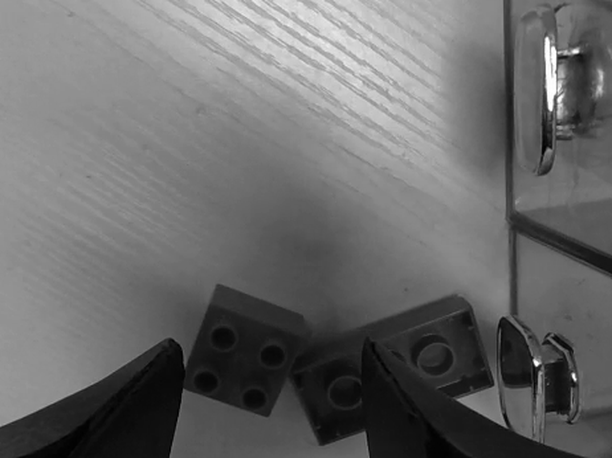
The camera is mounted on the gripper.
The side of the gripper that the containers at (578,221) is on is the right.
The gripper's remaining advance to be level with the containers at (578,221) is 0.013 metres.
